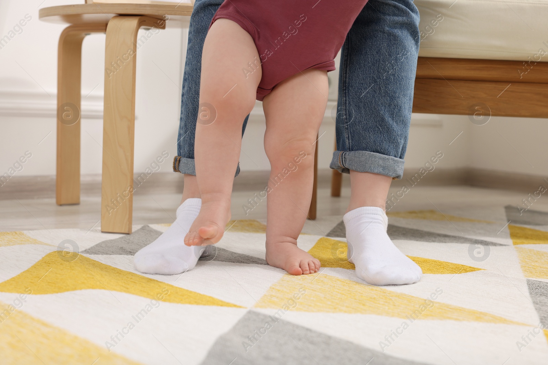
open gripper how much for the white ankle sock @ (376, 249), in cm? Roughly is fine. 7
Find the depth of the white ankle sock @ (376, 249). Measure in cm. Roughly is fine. 118
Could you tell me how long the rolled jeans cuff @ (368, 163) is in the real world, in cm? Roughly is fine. 13
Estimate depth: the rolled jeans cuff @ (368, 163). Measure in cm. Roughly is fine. 124
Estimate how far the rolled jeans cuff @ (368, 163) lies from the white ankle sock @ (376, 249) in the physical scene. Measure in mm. 160
